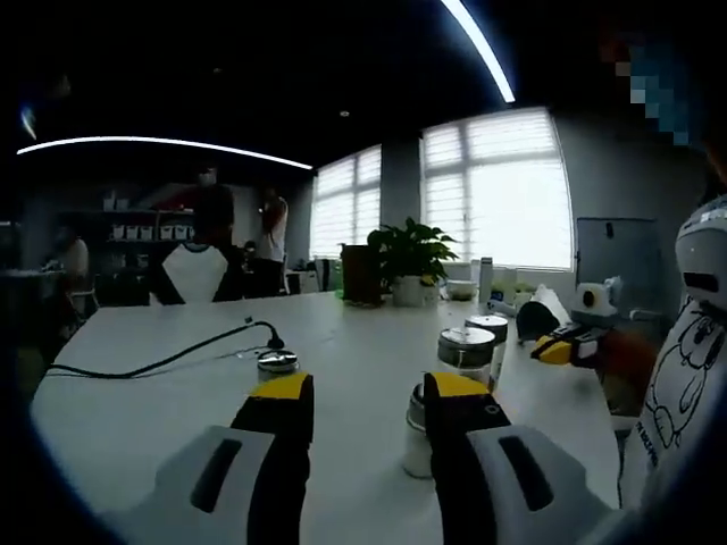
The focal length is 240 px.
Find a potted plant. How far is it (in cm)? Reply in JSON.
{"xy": [412, 252], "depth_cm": 98.0}
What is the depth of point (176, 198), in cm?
343.3
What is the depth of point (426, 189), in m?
2.79
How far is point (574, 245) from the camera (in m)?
1.61
